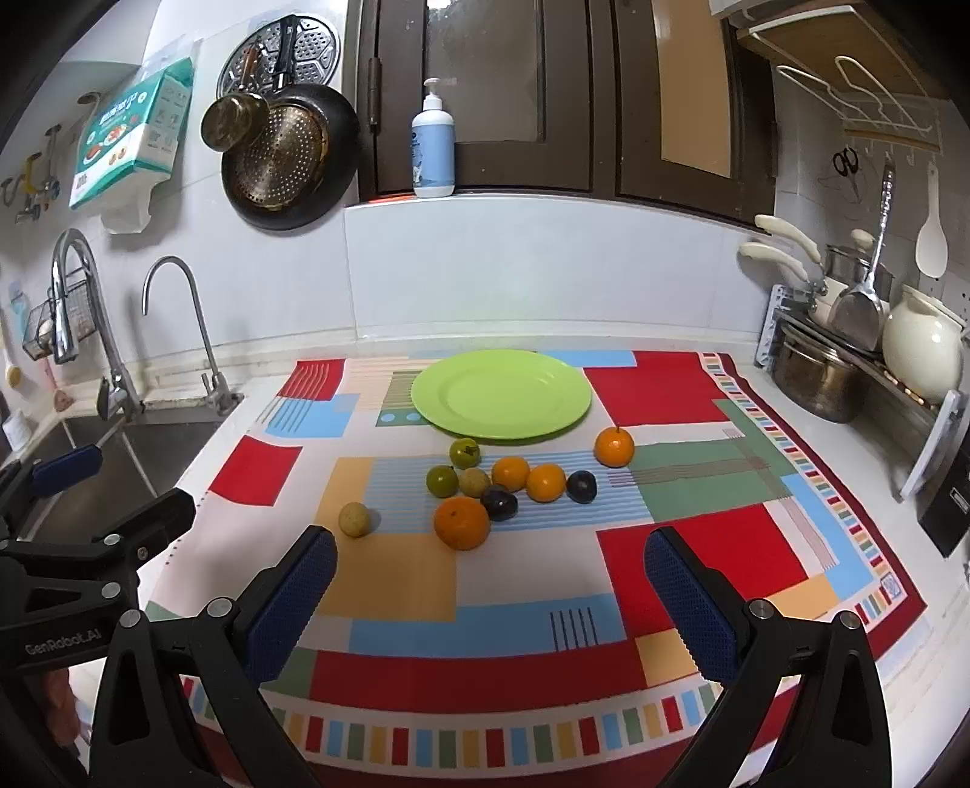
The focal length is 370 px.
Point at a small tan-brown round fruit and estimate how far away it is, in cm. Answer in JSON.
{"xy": [355, 518], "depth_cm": 27.4}
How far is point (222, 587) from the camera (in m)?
0.22
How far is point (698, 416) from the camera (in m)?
0.43
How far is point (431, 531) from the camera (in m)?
0.29
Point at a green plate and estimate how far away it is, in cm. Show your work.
Position in the image: (503, 395)
Endpoints: (411, 394), (590, 394)
Size in pixels = 590 − 411 = 179 px
Physical size ≈ 21.6 cm
Distance = focal length × physical size ÷ size in pixels = 370 × 21.6 ÷ 179 = 44.6 cm
